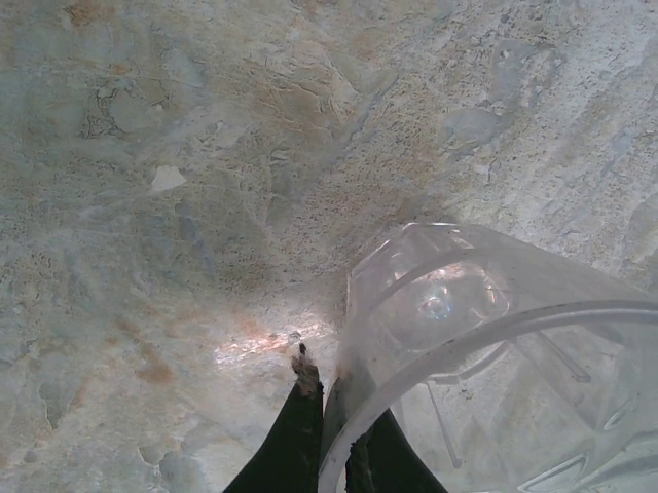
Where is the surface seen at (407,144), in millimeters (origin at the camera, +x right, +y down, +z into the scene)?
(28, -37, 143)

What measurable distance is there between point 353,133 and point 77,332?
4.78 inches

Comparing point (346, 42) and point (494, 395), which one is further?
point (494, 395)

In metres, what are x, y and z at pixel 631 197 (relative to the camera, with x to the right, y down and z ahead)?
(0.119, -0.020, 0.156)

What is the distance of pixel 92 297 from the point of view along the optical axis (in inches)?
5.59

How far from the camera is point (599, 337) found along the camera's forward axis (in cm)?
16.4

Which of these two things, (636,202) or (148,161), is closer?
(148,161)

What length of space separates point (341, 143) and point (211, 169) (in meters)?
0.046

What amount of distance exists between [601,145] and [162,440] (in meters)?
0.203

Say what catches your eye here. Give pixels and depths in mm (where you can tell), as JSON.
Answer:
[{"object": "clear cup", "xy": [463, 308]}, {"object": "tabletop", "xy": [154, 204], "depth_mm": 138}]

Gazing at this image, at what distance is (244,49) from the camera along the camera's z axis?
5.15 inches

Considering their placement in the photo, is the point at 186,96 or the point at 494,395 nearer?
the point at 186,96

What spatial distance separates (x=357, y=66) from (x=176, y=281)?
0.098m

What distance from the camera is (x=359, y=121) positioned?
0.457 ft

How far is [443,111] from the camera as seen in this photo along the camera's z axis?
0.465 feet

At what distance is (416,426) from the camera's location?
0.164 metres

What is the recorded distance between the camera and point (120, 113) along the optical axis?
13.1 cm

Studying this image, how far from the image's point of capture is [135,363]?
0.149 meters
